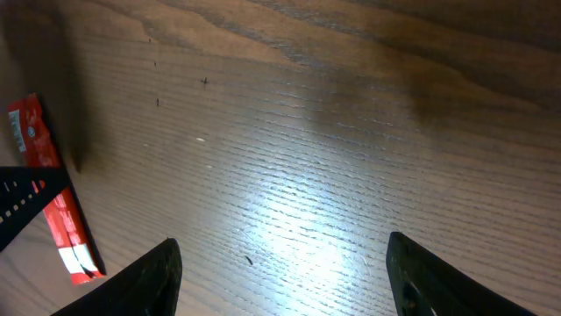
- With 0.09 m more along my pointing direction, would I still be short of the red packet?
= yep
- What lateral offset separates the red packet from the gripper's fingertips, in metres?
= 0.193 left
